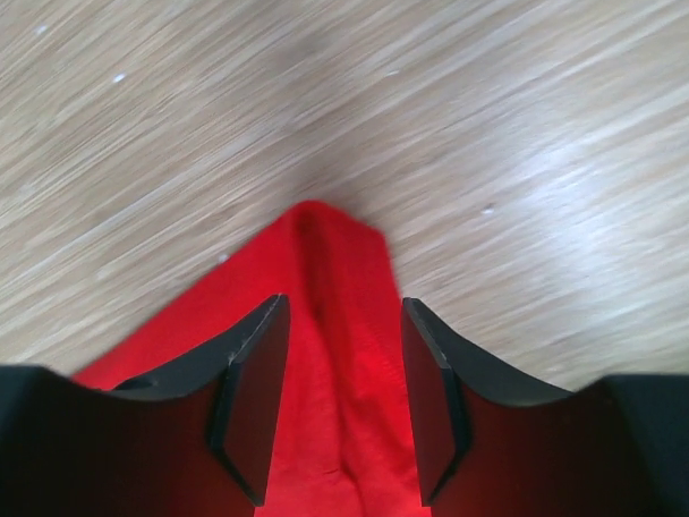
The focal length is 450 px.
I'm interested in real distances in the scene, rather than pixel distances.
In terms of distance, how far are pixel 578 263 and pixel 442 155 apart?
75 millimetres

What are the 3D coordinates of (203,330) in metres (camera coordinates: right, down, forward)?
(-0.070, 0.036, 0.222)

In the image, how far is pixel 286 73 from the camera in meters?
0.178

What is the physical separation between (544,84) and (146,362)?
0.228 metres

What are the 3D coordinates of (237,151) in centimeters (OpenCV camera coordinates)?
(-4.6, -4.6, 19.2)

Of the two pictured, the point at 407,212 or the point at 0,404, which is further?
the point at 407,212

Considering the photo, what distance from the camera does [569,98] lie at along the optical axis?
0.168 m

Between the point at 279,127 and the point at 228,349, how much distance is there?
0.386 ft

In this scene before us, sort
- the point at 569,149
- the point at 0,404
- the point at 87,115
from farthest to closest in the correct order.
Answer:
1. the point at 87,115
2. the point at 569,149
3. the point at 0,404

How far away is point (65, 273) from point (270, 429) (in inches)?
6.63

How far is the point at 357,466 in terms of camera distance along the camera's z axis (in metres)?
0.231

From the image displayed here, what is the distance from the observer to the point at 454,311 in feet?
0.667

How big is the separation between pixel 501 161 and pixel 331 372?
124 millimetres

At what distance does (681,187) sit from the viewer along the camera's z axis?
0.173m

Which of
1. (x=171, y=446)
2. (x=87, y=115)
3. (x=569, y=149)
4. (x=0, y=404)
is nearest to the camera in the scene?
(x=0, y=404)

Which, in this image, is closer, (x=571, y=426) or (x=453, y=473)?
(x=571, y=426)

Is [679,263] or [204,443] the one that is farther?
[679,263]

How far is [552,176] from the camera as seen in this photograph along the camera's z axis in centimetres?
17.8

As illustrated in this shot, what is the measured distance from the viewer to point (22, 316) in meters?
0.238

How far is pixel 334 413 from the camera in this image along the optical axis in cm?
22.3

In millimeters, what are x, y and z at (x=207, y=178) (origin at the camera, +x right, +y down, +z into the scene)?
(-61, -36, 198)

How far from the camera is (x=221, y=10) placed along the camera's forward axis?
0.571 feet

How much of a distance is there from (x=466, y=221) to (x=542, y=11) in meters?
0.083
